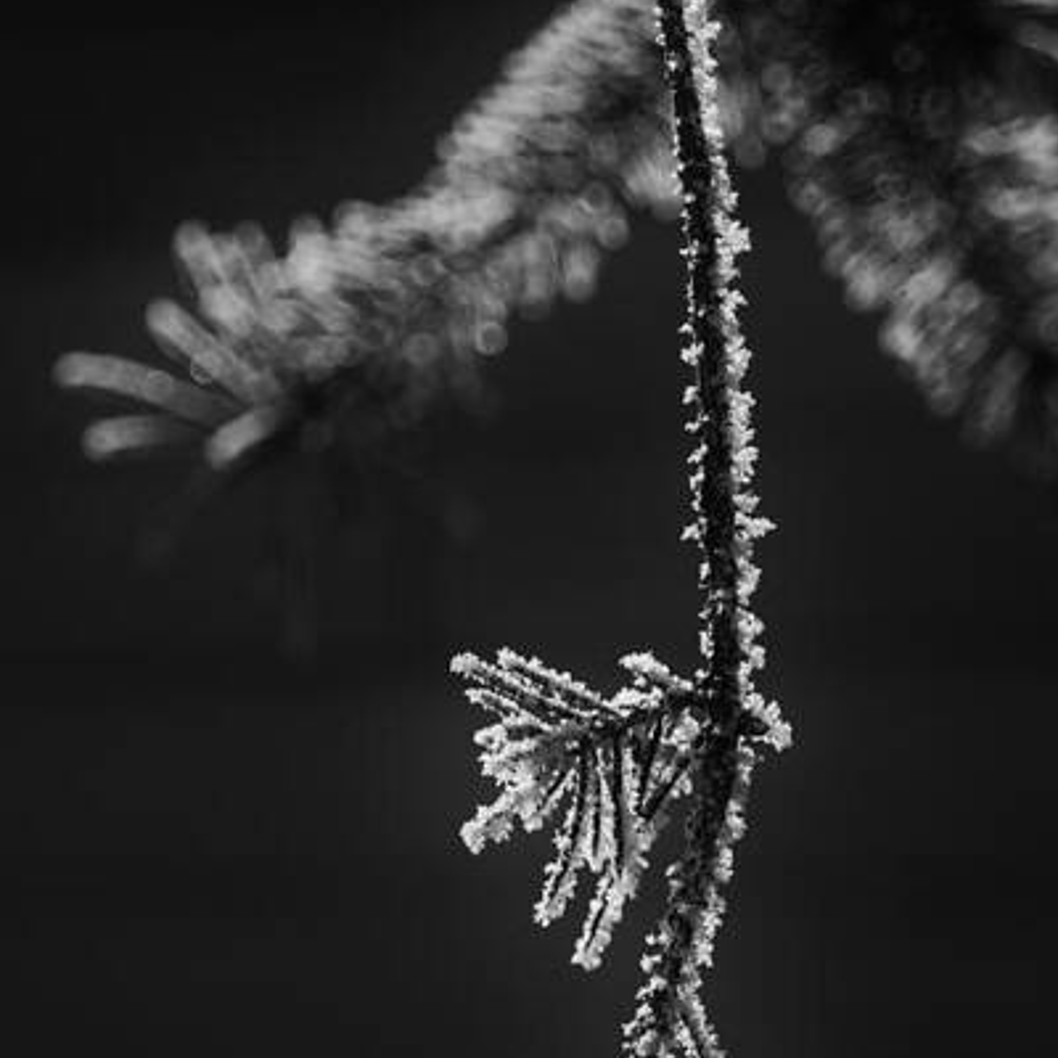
In camera coordinates, the small pine sprig at (580, 776) has a depth of 311 millimetres.
In reality, the small pine sprig at (580, 776) is 27 millimetres wide.
